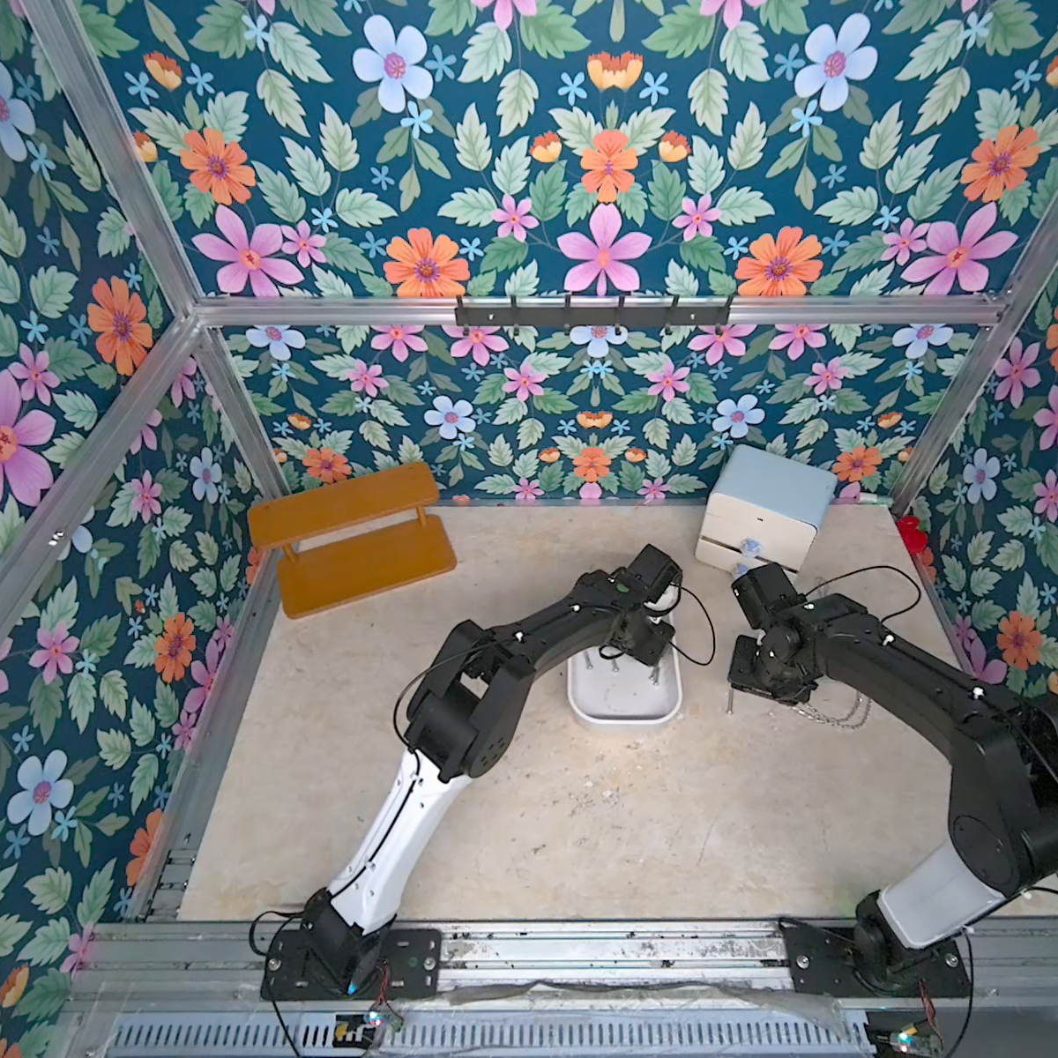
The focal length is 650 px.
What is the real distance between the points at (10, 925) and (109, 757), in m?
0.20
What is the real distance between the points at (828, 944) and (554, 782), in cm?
37.8
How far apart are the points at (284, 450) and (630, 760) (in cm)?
81.4
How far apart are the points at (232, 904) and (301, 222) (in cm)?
88.1
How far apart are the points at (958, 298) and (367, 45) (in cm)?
85.1
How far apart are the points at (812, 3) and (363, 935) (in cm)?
107.0
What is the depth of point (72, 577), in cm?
75.3
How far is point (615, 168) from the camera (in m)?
0.81
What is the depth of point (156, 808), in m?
0.91
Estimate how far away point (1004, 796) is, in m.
0.45
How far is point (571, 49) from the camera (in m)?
0.72
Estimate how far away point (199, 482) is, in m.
1.01
